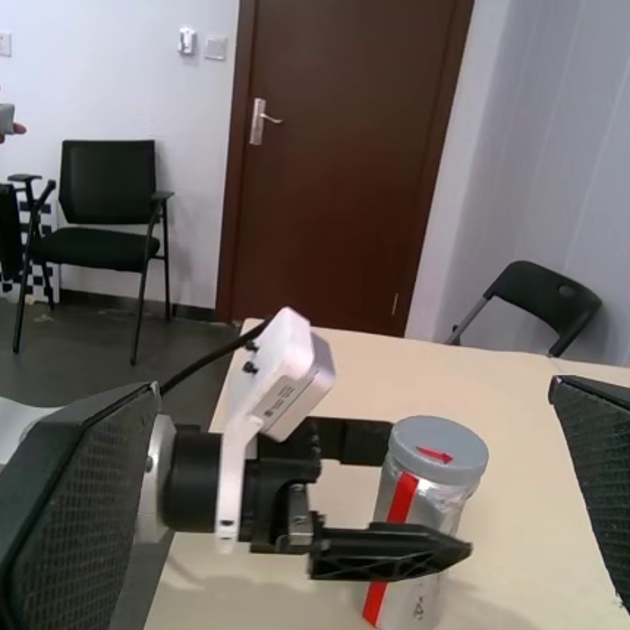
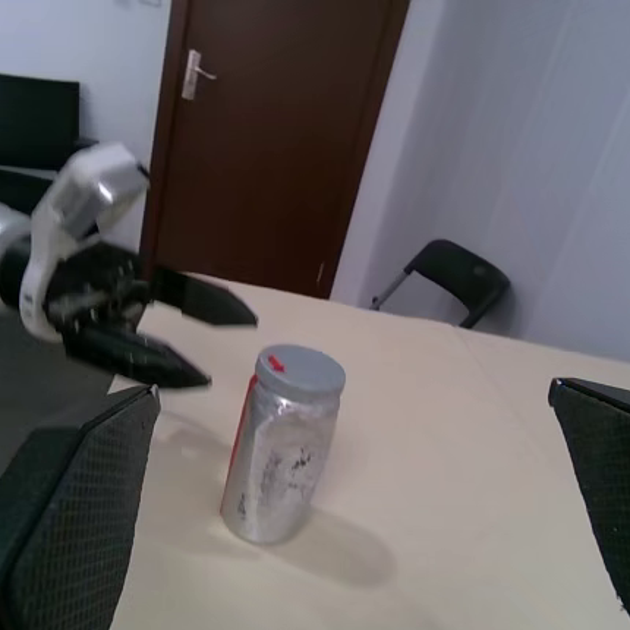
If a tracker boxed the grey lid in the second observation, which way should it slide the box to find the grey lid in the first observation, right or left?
right
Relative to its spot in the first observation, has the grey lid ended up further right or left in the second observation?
left
